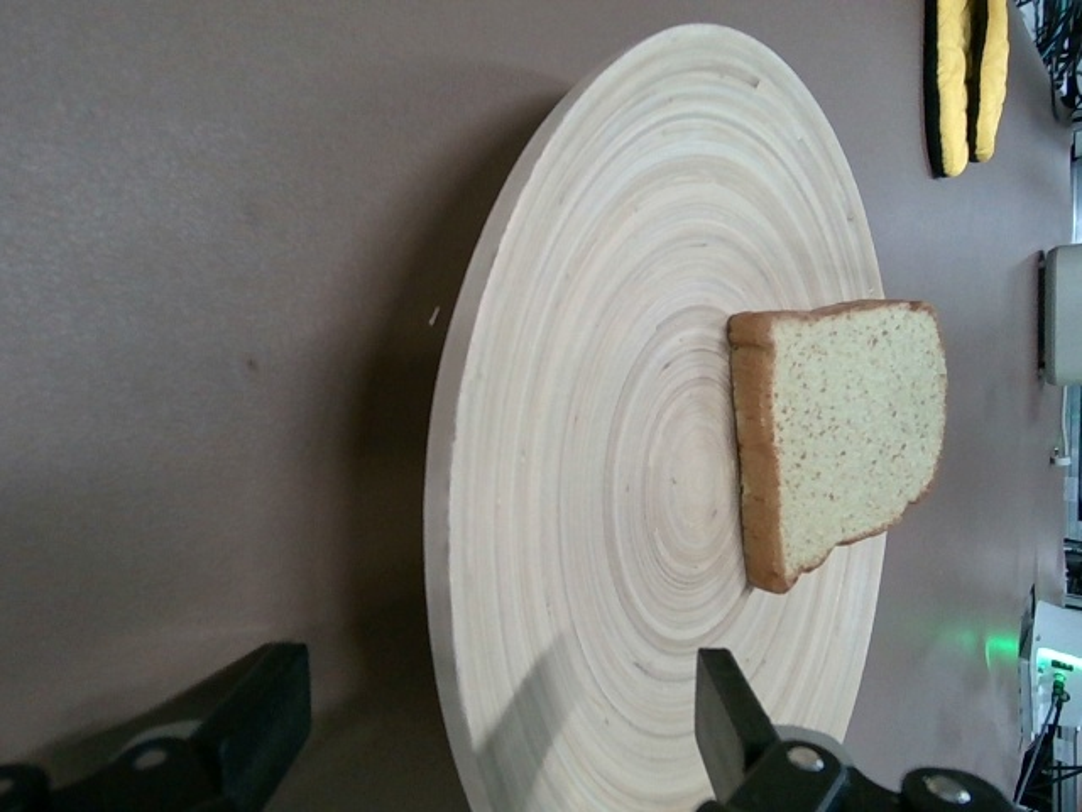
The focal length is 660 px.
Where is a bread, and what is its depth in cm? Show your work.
Position in the image: (839, 384)
Endpoints: (833, 306), (850, 542)
Size in the image = sqrt((850 - 833)^2 + (542 - 306)^2) = 237 px
Actual size ≈ 10.5 cm
Distance = focal length * actual size / size in the image = 660 * 10.5 / 237 = 29.2 cm
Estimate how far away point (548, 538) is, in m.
0.172
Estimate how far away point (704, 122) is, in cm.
20.9
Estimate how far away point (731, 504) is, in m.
0.270
